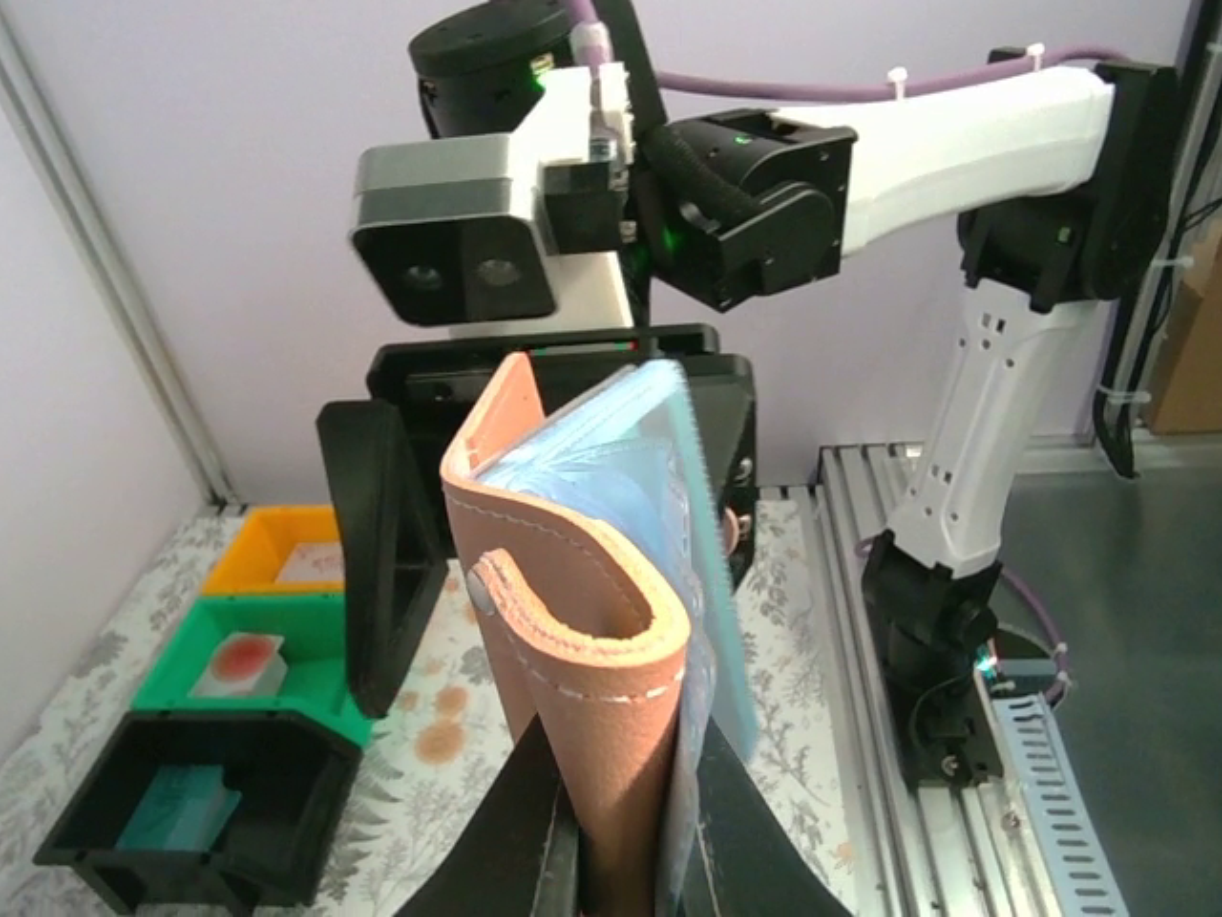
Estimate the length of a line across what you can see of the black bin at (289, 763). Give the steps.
Physical span ≈ 18.5 cm
Edge pixels: (66, 810), (339, 815)
Span in pixels = √((339 - 66)² + (815 - 810)²) = 273 px
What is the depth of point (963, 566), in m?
0.55
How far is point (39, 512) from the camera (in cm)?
75.4
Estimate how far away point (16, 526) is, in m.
0.73
